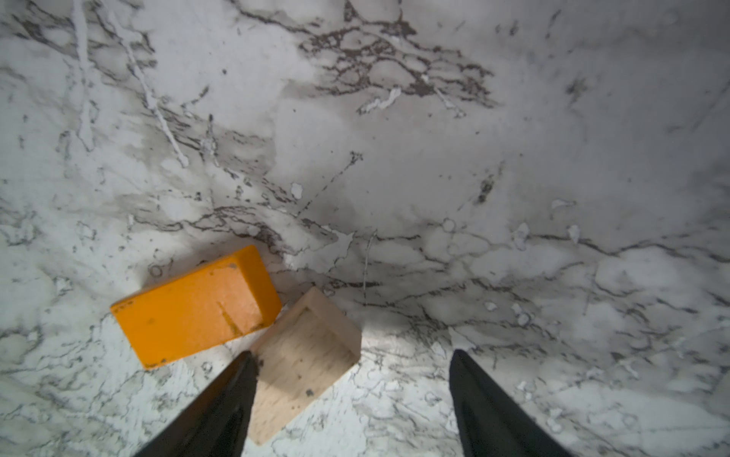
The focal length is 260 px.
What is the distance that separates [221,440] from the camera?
7.6 cm

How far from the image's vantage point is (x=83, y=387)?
0.409 ft

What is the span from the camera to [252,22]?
88 mm

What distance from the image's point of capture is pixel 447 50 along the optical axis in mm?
86

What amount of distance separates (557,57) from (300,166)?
0.308 ft

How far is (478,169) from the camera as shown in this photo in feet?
0.30

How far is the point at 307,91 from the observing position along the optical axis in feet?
0.30

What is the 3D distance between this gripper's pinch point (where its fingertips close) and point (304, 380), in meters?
0.02

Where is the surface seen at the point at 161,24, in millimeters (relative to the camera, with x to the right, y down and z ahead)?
(-68, -65, 90)

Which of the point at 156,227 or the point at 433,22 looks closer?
the point at 433,22

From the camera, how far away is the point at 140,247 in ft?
0.35

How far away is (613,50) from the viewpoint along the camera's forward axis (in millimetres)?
82

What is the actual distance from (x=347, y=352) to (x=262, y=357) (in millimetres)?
34

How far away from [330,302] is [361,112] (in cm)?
7.0

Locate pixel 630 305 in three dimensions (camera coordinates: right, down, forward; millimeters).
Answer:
(106, 31, 98)

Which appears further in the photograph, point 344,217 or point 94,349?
point 94,349

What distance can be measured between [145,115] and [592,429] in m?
0.22

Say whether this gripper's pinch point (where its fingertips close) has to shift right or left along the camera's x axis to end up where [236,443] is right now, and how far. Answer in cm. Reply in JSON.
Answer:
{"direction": "left", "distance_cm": 3.6}

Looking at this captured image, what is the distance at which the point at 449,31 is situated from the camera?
8.4 cm

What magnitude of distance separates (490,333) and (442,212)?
5.2 cm

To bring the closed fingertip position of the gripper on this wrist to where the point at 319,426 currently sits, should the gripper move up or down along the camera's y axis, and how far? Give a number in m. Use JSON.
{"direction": "down", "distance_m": 0.040}

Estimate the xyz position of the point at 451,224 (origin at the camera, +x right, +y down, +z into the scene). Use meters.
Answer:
(0.037, 0.002, 0.097)

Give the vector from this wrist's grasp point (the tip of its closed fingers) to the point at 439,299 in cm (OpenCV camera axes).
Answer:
(3.5, -2.0, 0.8)

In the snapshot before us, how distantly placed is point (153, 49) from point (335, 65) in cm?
6.7

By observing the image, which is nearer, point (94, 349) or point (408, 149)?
point (408, 149)
